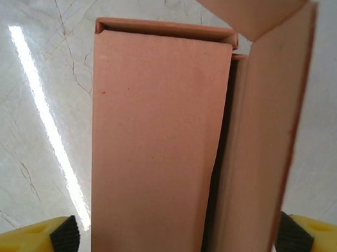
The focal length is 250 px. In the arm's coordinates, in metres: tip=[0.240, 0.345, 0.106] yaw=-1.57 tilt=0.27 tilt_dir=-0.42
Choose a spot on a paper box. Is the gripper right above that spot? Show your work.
Paper box: at (156, 159)
Going straight down, the gripper lands at: (176, 229)
Gap right in the image ≈ -0.007 m
Gap up in the image ≈ 0.030 m
Image right, in the arm's axes = (cos(yaw), sin(yaw)) = (cos(-1.57), sin(-1.57)) = (0.001, -1.000)
Image up, in the arm's axes = (-sin(yaw), cos(yaw)) = (1.000, 0.001)
Move = gap right · image right + gap up · image up = -0.007 · (0.001, -1.000) + 0.030 · (1.000, 0.001) = (0.030, 0.007) m
Target = tip + move = (0.240, 0.345) + (0.030, 0.007) = (0.270, 0.352) m
Distance to move = √(0.030² + 0.007²) = 0.031 m
Lined up (within 0.02 m)? 0.031 ≥ 0.02, so no
